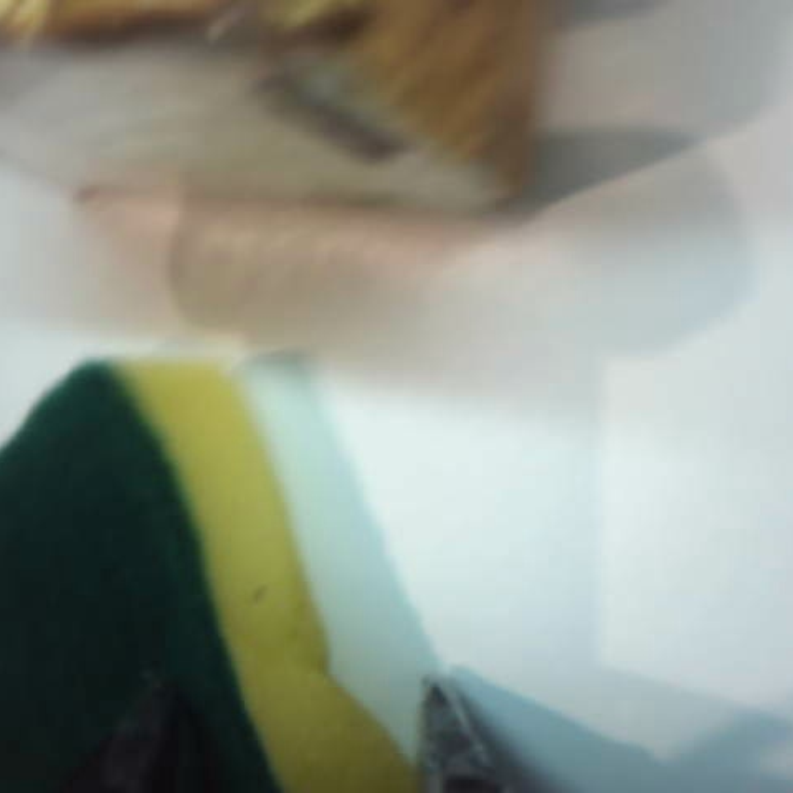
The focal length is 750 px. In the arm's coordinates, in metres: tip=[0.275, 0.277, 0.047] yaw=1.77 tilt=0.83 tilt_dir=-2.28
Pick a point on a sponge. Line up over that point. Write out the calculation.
Sponge: pixel (116, 562)
Spot straight below the gripper: (302, 686)
Error right in the image ≈ -0.023 m
Error up in the image ≈ 0.015 m
Image right, in the arm's axes = (cos(yaw), sin(yaw)) = (cos(1.77), sin(1.77)) = (-0.198, 0.980)
Image up, in the arm's axes = (-sin(yaw), cos(yaw)) = (-0.980, -0.198)
Move = error right · image right + error up · image up = -0.023 · (-0.198, 0.980) + 0.015 · (-0.980, -0.198) = (-0.010, -0.026) m
New position = tip + move = (0.275, 0.277) + (-0.010, -0.026) = (0.265, 0.251) m
Length of the move = √((-0.010)² + (-0.026)²) = 0.028 m
Lined up before the move (within 0.02 m)? 0.028 ≥ 0.02, so no
